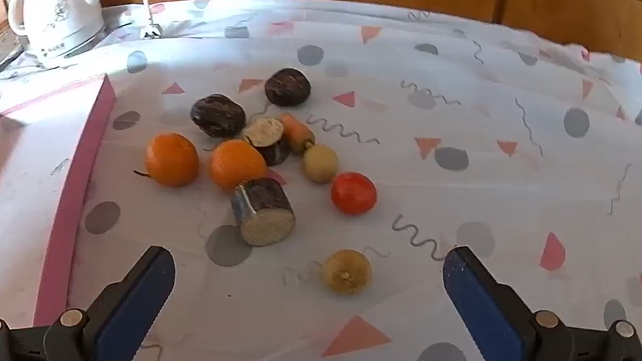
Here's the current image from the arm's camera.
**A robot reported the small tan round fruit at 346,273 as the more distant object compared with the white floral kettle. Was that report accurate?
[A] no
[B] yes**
[A]

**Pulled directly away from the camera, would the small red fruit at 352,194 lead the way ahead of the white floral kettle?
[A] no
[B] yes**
[A]

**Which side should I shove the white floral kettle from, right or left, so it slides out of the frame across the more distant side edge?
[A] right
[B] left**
[B]

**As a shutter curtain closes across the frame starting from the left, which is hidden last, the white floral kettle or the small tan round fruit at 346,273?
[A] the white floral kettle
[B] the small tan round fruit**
[B]

